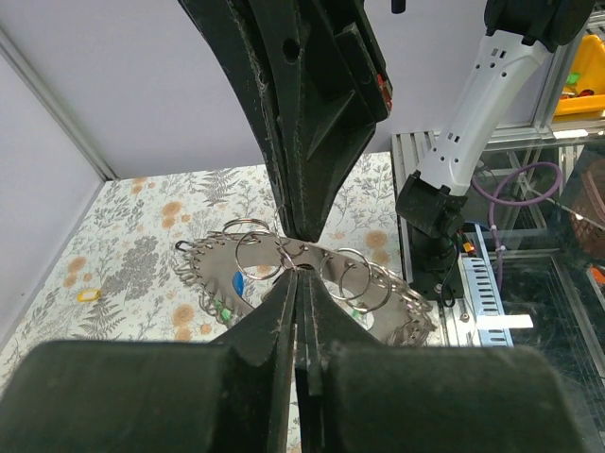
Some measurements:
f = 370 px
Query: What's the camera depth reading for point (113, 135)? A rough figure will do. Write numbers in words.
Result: thirty-five inches
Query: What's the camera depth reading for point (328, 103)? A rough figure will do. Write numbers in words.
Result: seven inches
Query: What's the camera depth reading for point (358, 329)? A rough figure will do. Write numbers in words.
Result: three inches
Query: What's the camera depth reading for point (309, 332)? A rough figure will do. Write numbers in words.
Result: three inches
